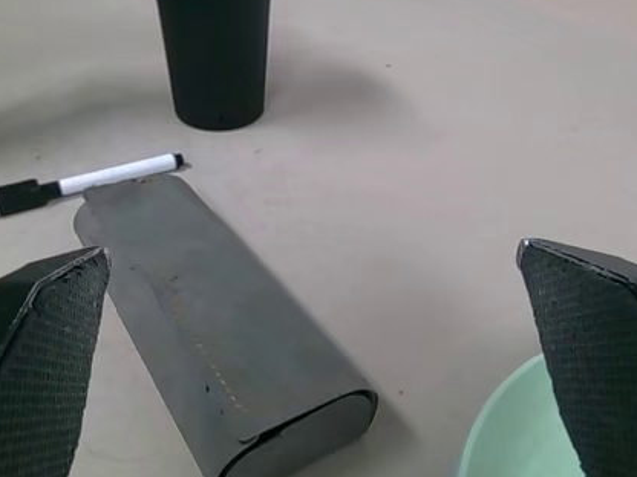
Input: Estimate the true distance between the spot at (444, 243) and the spot at (622, 124).
A) 0.113 metres
B) 0.184 metres
C) 0.069 metres
Output: B
Input: Is it more than 0.5 metres from the camera to the spot at (444, 243)?
A) Yes
B) No
Output: B
Input: the spot at (601, 113) or the spot at (3, 227) nearer to camera
A) the spot at (601, 113)
B) the spot at (3, 227)
Output: B
Input: Quick one: depth of the spot at (622, 124)?
A) 0.287 metres
B) 0.406 metres
C) 0.144 metres
D) 0.203 metres
Output: B
Input: Let me know whether the spot at (57, 150) is farther from the camera than 0.29 metres.
A) No
B) Yes
Output: B
